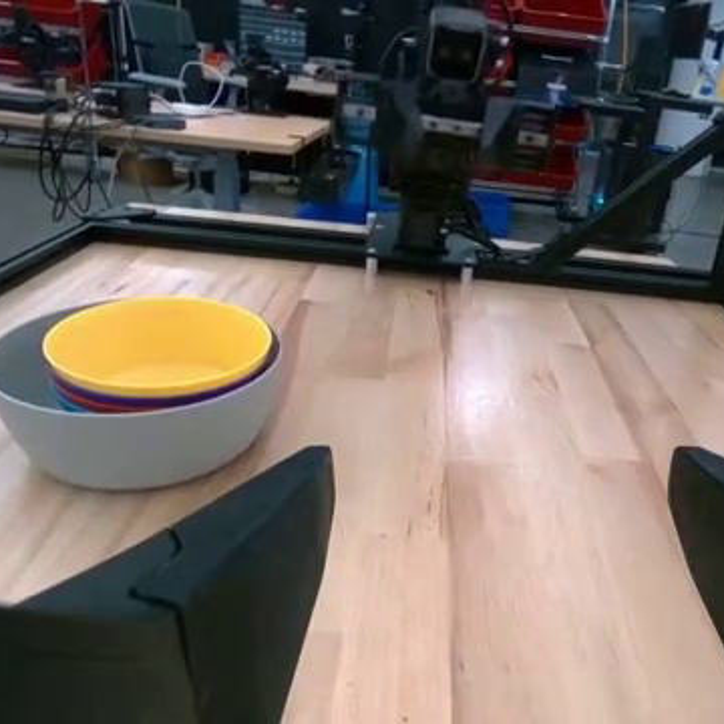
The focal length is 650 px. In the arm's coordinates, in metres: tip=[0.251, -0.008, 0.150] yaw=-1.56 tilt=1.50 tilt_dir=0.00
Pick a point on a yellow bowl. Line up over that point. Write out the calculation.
Yellow bowl: pixel (161, 346)
Spot straight below the gripper: below the picture
Error right in the picture ≈ -0.192 m
Error up in the picture ≈ 0.318 m
Picture right, in the arm's axes = (cos(yaw), sin(yaw)) = (cos(-1.56), sin(-1.56)) = (0.011, -1.000)
Picture up, in the arm's axes = (-sin(yaw), cos(yaw)) = (1.000, 0.011)
Move = error right × picture right + error up × picture up = -0.192 × (0.011, -1.000) + 0.318 × (1.000, 0.011) = (0.316, 0.195) m
Target = tip + move = (0.251, -0.008) + (0.316, 0.195) = (0.567, 0.187) m
Length of the move = √(0.316² + 0.195²) = 0.371 m
Lined up before the move (within 0.02 m)? 0.371 ≥ 0.02, so no
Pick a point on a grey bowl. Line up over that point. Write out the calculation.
Grey bowl: pixel (119, 437)
Spot straight below the gripper: below the picture
Error right in the picture ≈ -0.169 m
Error up in the picture ≈ 0.204 m
Picture right, in the arm's axes = (cos(yaw), sin(yaw)) = (cos(-1.56), sin(-1.56)) = (0.011, -1.000)
Picture up, in the arm's axes = (-sin(yaw), cos(yaw)) = (1.000, 0.011)
Move = error right × picture right + error up × picture up = -0.169 × (0.011, -1.000) + 0.204 × (1.000, 0.011) = (0.202, 0.171) m
Target = tip + move = (0.251, -0.008) + (0.202, 0.171) = (0.453, 0.163) m
Length of the move = √(0.202² + 0.171²) = 0.265 m
Lined up before the move (within 0.02 m)? 0.265 ≥ 0.02, so no
